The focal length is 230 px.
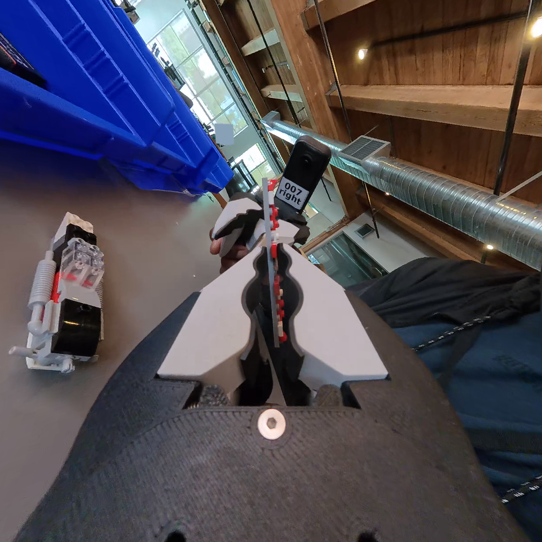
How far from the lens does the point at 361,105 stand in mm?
3647

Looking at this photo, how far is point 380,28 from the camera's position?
294.5 centimetres

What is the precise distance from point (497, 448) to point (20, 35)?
567 millimetres

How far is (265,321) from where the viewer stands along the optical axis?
414 millimetres

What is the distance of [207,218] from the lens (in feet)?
1.71

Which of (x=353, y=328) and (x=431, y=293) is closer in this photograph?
(x=353, y=328)

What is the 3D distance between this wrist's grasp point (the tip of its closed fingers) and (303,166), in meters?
0.17

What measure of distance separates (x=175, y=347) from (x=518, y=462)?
30.2cm

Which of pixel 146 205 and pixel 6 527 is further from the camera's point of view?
pixel 146 205

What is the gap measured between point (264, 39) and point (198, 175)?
6.32 meters

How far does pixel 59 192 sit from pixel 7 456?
168 millimetres

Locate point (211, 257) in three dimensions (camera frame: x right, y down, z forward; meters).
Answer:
(-0.101, -0.024, 0.387)

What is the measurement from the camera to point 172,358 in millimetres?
69

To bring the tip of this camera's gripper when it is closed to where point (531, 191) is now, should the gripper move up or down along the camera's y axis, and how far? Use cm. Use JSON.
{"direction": "up", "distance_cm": 85.3}

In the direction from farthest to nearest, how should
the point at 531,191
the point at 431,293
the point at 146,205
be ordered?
the point at 531,191
the point at 431,293
the point at 146,205

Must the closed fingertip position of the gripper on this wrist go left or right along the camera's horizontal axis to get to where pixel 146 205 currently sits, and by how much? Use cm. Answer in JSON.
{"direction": "left", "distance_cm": 15.8}

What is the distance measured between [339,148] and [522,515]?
4.66 meters

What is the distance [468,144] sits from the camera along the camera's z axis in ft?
9.24

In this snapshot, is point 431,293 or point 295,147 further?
point 431,293

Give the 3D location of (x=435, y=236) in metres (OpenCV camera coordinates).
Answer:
(2.848, -0.588, 3.931)

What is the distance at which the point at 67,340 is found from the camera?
3.75 inches

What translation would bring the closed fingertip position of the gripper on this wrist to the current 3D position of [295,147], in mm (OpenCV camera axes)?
(28, -126, 109)

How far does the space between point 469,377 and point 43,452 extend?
352 mm

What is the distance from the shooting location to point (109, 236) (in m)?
0.19

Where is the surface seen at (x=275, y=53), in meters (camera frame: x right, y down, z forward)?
(0.096, -4.761, 4.977)

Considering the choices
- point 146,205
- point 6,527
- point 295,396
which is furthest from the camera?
point 295,396

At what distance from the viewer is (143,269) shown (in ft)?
0.67
